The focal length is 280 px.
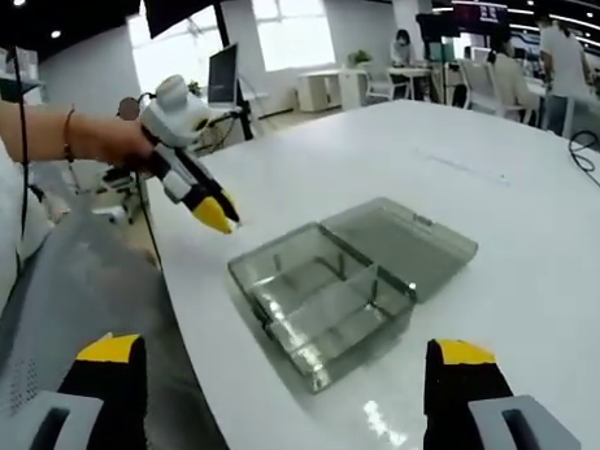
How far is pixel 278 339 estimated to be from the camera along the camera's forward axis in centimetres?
20.4

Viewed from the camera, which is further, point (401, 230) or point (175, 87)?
point (401, 230)

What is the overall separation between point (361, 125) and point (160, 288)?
0.781 metres

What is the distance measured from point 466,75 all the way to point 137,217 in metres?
3.261

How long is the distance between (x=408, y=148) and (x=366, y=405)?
0.591m

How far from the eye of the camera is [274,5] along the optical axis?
4.036 m

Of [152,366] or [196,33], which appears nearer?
[152,366]

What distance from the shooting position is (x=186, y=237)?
43.5cm

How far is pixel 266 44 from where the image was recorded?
4343 mm

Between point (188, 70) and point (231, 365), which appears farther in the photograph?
point (188, 70)

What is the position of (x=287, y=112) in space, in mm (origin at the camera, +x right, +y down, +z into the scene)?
(-228, -2218, 5076)

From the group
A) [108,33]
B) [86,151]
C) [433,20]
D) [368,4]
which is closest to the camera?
[86,151]

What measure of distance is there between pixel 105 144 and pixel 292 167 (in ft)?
1.372

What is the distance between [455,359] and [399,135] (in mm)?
737

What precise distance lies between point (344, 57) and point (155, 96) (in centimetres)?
591.5

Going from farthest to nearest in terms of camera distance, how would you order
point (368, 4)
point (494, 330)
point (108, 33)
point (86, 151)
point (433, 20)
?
point (368, 4) → point (108, 33) → point (433, 20) → point (86, 151) → point (494, 330)

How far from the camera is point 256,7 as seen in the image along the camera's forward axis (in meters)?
3.927

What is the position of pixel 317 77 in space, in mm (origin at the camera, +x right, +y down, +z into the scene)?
(339, -2654, 4426)

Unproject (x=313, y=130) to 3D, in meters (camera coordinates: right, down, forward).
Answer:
(0.047, -0.313, 0.869)

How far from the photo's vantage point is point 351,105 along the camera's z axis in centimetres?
382.3

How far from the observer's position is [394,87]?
122.24 inches

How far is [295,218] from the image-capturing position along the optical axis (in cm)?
43.4

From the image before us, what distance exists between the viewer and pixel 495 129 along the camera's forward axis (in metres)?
0.707
